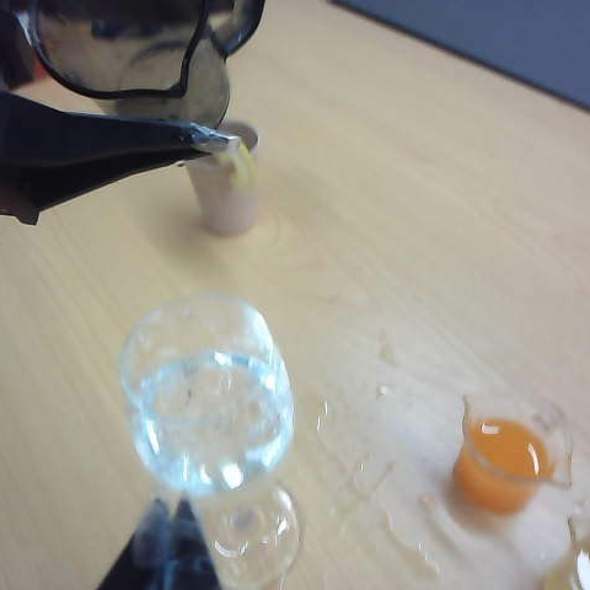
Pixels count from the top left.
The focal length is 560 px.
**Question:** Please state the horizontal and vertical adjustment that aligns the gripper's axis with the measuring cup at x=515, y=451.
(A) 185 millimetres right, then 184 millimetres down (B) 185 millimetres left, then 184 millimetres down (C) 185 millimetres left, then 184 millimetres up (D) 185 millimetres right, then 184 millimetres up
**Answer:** A

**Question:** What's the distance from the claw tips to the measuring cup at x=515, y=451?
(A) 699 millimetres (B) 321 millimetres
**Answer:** B

